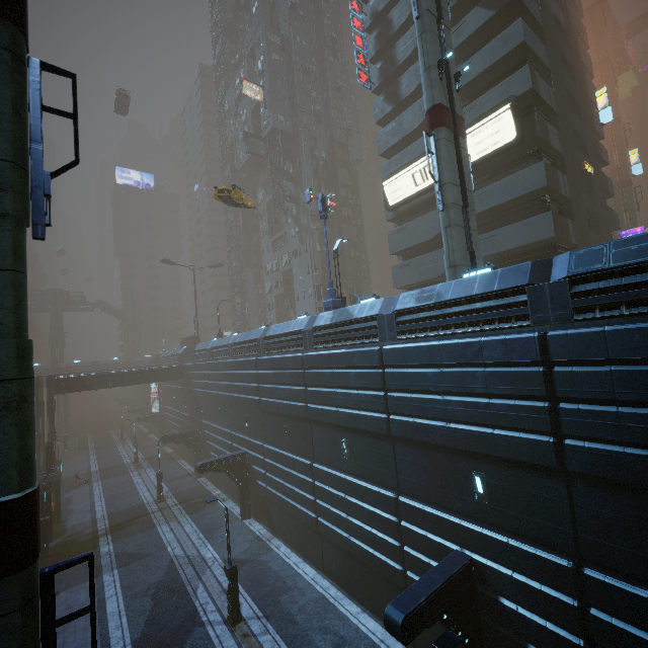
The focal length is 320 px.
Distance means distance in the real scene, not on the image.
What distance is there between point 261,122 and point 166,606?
5158cm

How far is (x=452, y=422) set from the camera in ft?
36.5

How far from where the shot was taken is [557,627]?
8.70m

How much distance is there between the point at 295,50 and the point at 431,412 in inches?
2109

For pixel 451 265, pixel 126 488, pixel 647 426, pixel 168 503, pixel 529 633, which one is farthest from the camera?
pixel 126 488

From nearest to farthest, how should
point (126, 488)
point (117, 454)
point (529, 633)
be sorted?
point (529, 633) → point (126, 488) → point (117, 454)

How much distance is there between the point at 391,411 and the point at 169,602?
15380 mm

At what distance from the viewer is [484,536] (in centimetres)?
1015

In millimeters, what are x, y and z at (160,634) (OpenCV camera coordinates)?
(-7369, 13986, 14602)

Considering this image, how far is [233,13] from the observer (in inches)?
2329

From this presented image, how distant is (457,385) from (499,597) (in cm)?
645

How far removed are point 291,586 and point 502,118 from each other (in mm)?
29093

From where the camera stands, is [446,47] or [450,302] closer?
[450,302]

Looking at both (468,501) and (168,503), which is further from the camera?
(168,503)

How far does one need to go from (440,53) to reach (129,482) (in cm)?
4390

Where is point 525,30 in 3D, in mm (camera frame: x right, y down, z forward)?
(12206, -17712, 19578)

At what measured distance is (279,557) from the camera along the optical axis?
19.3 m

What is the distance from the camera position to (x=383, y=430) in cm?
1345

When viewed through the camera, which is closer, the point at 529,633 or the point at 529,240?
the point at 529,633

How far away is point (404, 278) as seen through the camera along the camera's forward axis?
26812mm

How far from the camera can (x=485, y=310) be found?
10.6 m

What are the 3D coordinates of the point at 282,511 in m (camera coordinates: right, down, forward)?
(-2.64, 12.10, 20.88)

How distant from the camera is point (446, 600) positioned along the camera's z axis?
31.1 feet
